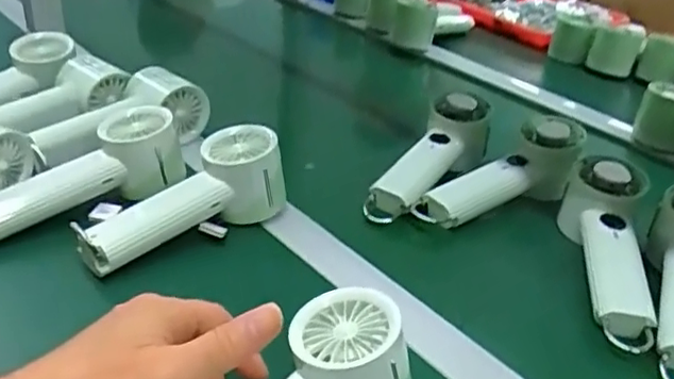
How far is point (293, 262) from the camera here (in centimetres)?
54.6

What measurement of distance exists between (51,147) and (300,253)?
0.25m

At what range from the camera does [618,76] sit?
94.3 centimetres

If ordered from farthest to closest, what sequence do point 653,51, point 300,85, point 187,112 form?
point 300,85
point 653,51
point 187,112

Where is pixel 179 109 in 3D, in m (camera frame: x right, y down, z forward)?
(-0.156, -0.079, 0.653)

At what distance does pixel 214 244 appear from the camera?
541mm

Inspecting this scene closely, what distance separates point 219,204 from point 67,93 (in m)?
0.23

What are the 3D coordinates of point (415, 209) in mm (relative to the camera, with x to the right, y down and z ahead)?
(69, 17, 583)

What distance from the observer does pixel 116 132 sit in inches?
21.92

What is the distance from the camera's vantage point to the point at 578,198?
56.9cm

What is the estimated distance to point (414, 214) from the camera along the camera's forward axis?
0.58m

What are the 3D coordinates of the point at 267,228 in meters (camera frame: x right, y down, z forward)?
(-0.059, 0.033, 0.562)

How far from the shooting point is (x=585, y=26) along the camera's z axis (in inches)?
37.73

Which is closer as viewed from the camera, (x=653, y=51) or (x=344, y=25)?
(x=653, y=51)

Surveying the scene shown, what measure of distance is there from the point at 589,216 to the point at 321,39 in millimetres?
639

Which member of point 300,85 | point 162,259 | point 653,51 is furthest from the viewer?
point 300,85

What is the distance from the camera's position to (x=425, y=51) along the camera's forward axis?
97.5 cm

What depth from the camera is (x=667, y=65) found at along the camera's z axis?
2.953 feet

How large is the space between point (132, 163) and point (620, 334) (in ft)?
1.31

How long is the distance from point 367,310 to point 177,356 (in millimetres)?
117

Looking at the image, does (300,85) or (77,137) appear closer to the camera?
(77,137)

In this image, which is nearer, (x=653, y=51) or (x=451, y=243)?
(x=451, y=243)

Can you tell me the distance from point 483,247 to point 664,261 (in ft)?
0.50
